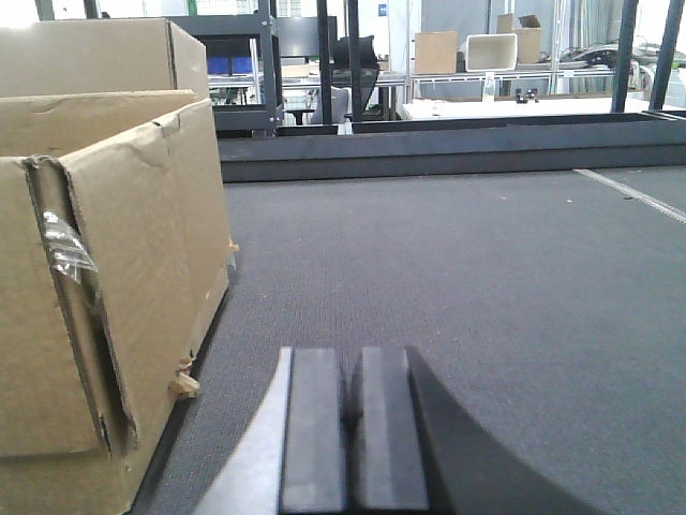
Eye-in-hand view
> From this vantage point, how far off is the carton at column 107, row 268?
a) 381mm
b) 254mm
b
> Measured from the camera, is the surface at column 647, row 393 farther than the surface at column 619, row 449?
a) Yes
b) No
a
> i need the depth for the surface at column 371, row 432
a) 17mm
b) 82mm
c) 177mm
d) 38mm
b
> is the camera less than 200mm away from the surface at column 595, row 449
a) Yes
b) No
b
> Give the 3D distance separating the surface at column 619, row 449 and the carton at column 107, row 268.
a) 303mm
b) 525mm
a
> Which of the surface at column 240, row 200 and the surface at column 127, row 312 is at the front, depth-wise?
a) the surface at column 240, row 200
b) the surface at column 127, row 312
b
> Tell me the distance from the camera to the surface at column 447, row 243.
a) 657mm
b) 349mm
a
